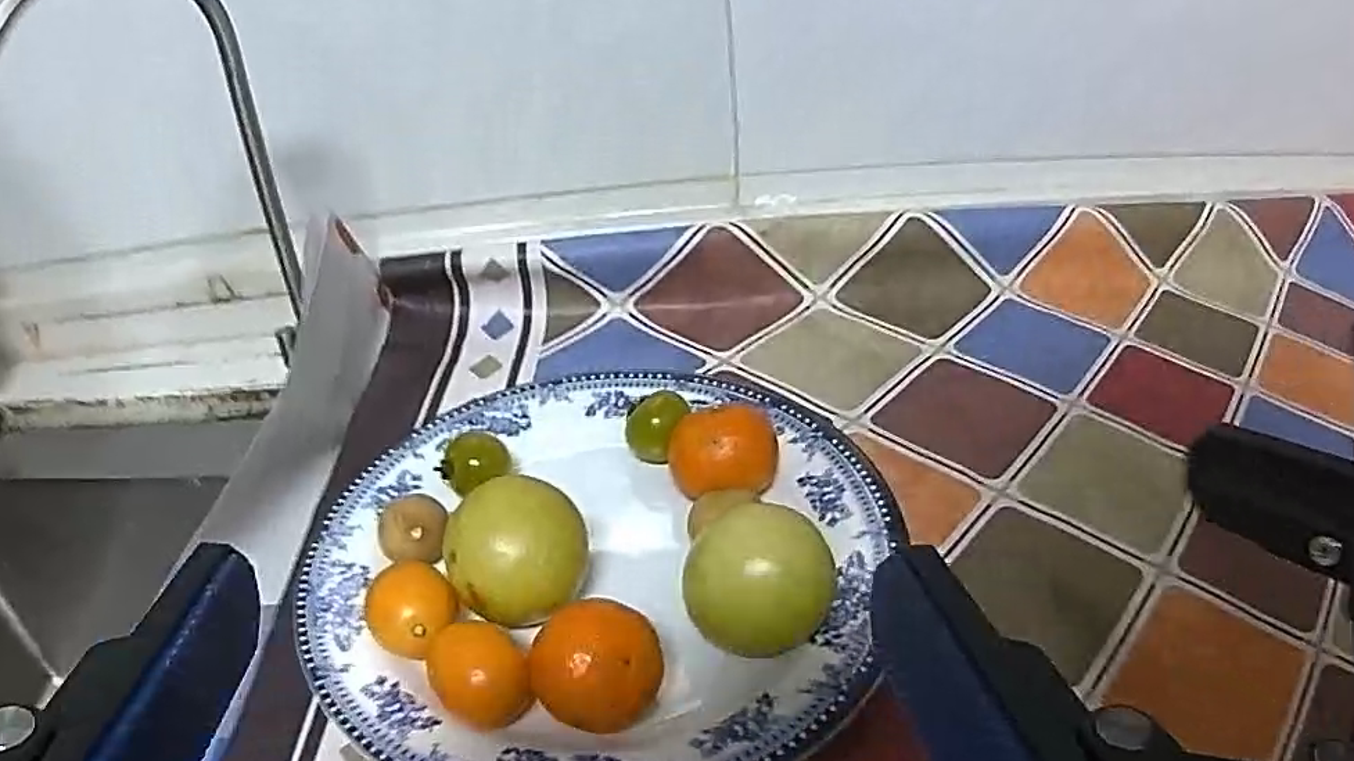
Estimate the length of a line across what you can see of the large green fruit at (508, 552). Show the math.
True size ≈ 4.6 cm
Edges: (457, 591), (574, 505)
Apparent size = √((574 - 457)² + (591 - 505)²) = 145 px
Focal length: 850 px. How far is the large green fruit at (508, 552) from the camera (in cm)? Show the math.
Depth = focal length × true size / apparent size = 850 × 4.6 / 145 = 27.0 cm
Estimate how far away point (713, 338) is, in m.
0.416
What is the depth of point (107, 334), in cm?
48.2
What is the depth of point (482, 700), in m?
0.229
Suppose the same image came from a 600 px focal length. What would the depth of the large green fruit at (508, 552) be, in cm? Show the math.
Depth = focal length × true size / apparent size = 600 × 4.6 / 145 = 19.0 cm
